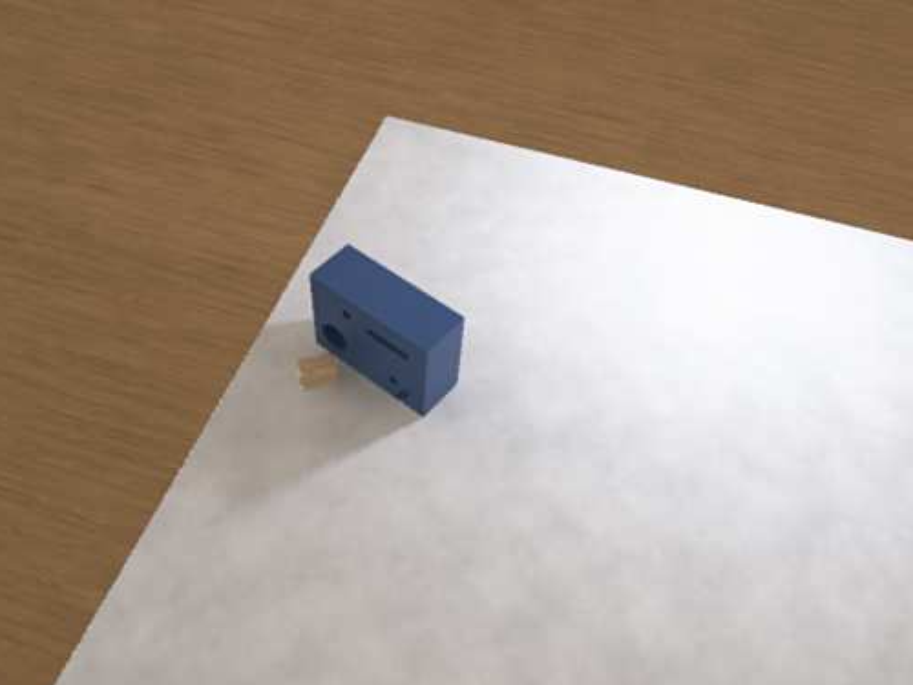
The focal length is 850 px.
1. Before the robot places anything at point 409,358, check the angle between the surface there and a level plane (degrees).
89 deg
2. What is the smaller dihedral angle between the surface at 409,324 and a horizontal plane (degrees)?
0 deg
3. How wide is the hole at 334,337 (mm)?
41 mm
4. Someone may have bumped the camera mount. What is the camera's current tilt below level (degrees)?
51 deg
